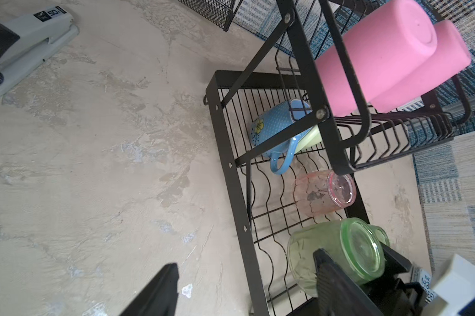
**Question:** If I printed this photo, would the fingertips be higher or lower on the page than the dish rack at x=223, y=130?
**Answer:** The fingertips are lower in the photo.

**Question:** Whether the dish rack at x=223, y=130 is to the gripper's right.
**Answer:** No.

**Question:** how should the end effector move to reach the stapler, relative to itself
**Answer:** Head 28.8 cm to the left, 8.3 cm up and 22.8 cm forward.

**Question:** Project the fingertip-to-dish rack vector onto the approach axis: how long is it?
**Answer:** Roughly 27.5 cm ahead of the tips.

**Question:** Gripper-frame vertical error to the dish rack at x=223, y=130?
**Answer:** In the tool frame, the vertical correction needed to align with the dish rack at x=223, y=130 is 3.6 cm down.

